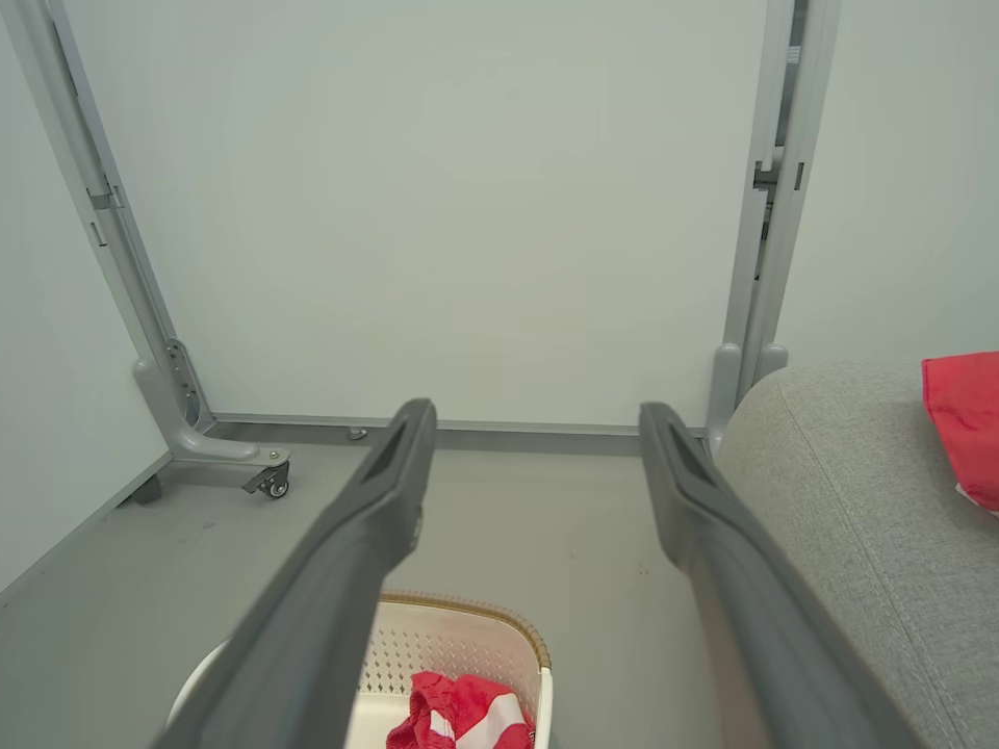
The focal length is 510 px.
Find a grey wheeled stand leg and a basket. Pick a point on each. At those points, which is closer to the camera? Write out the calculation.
Grey wheeled stand leg: at (198, 448), depth ~ 82.0 cm
Basket: at (447, 636), depth ~ 48.9 cm
Compare the depths: 48.9 < 82.0
Answer: basket
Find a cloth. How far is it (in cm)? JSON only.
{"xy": [465, 716], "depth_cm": 45.7}
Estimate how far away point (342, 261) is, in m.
0.775
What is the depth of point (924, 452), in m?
0.339
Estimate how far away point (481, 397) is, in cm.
85.8
